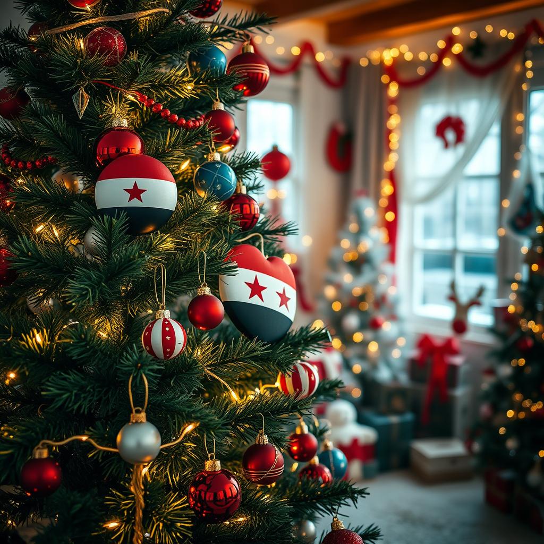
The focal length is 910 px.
| viewer distance to the matte red bauble at <214, 493> | 1.2 m. |
| the silver bauble at <138, 440> z distance from camera | 1.2 m. |
| the red and white striped ornament at <163, 337> distance from viewpoint | 1.2 m. |
| point-to-point distance the red and white striped ornament at <163, 337>–the matte red bauble at <214, 493> | 0.2 m. |
| the spot at <132, 229> depth value | 1.3 m. |
| sensor-to-spot at <222, 179> distance | 1.4 m. |
| camera-to-spot at <202, 256> distance | 1.3 m. |
| true distance the spot at <202, 256> to the silver bauble at <138, 440> | 0.3 m. |
